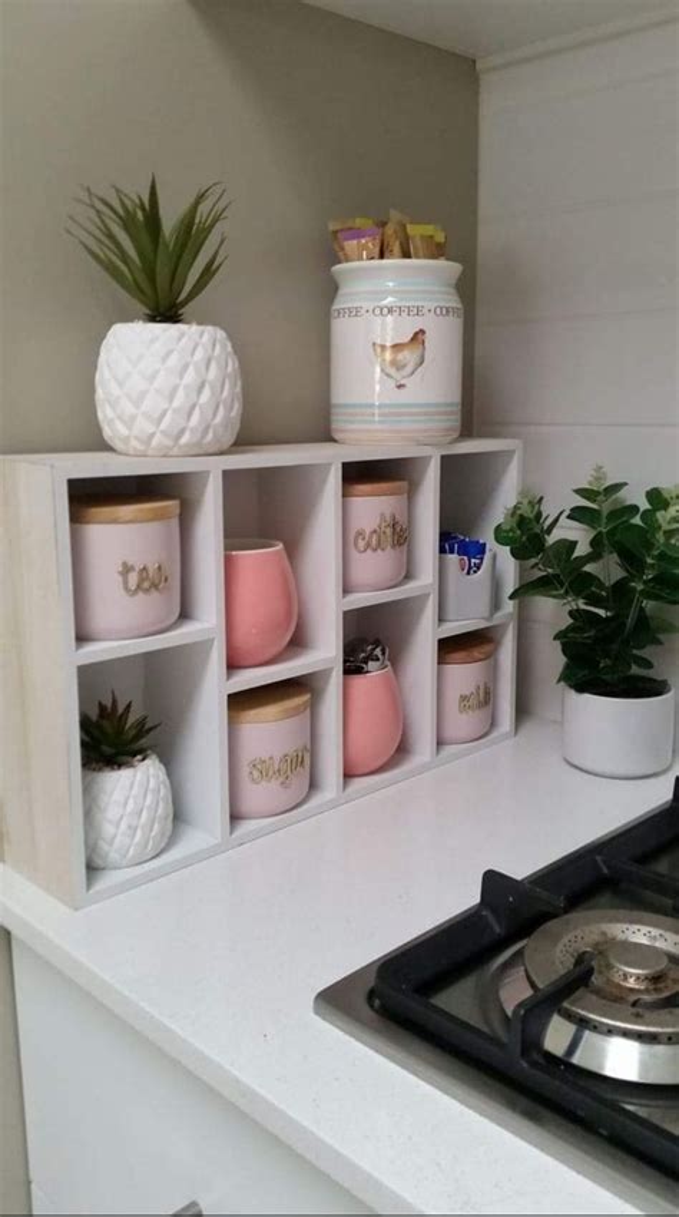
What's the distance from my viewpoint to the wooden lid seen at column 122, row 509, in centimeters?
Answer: 137.6 centimeters
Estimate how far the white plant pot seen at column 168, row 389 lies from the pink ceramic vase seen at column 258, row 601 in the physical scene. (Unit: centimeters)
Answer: 20.8 centimeters
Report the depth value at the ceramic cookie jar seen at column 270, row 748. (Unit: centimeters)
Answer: 151.5 centimeters
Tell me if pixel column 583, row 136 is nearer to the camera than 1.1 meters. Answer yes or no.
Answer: no
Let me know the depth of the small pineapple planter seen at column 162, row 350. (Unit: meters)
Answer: 1.404 meters
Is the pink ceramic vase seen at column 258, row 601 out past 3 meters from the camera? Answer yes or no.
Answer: no
